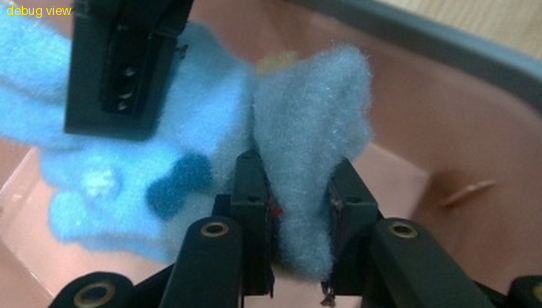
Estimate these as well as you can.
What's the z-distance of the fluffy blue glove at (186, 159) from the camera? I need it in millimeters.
about 99 mm
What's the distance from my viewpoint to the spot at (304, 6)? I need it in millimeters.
about 125 mm
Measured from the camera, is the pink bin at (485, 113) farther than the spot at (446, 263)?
yes
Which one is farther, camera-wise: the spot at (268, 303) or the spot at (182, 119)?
the spot at (268, 303)
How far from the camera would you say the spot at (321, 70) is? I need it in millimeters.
about 90 mm
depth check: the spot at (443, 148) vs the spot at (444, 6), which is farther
the spot at (444, 6)
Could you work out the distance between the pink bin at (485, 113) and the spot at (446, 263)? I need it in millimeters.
about 72 mm
